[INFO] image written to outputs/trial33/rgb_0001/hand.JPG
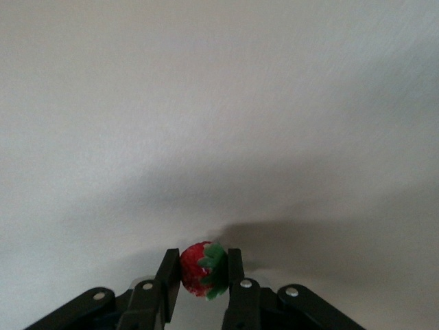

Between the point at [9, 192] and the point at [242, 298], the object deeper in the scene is the point at [9, 192].
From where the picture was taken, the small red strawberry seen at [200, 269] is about 144 mm away.
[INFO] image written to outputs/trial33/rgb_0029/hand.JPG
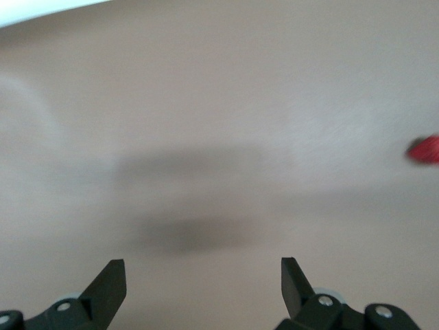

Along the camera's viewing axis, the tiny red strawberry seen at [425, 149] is 261 mm out.
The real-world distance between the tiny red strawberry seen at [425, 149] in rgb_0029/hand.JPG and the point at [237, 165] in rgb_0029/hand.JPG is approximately 188 mm.
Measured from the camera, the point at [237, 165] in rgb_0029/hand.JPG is 296 mm away.
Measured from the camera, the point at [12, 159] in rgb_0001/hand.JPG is 237 mm away.
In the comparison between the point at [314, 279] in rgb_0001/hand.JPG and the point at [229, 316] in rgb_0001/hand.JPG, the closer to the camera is the point at [229, 316] in rgb_0001/hand.JPG.
